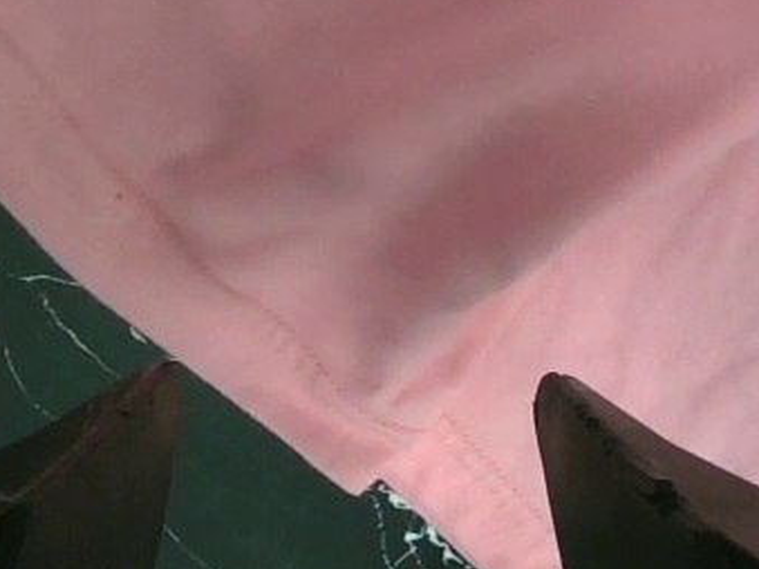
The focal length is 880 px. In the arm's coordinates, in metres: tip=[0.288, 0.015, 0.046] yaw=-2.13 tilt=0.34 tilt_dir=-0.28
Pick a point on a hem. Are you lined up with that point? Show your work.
Hem: pixel (323, 375)
Going straight down, the gripper lands at: (376, 301)
Offset right in the picture ≈ -0.011 m
Offset up in the picture ≈ -0.018 m
Picture right, in the arm's axes = (cos(yaw), sin(yaw)) = (cos(-2.13), sin(-2.13)) = (-0.531, -0.848)
Picture up, in the arm's axes = (-sin(yaw), cos(yaw)) = (0.848, -0.531)
Move = offset right · picture right + offset up · picture up = -0.011 · (-0.531, -0.848) + (-0.018) · (0.848, -0.531) = (-0.009, 0.019) m
Target = tip + move = (0.288, 0.015) + (-0.009, 0.019) = (0.279, 0.034) m
Length of the move = √((-0.009)² + 0.019²) = 0.021 m
Lined up (within 0.02 m)? 0.021 ≥ 0.02, so no
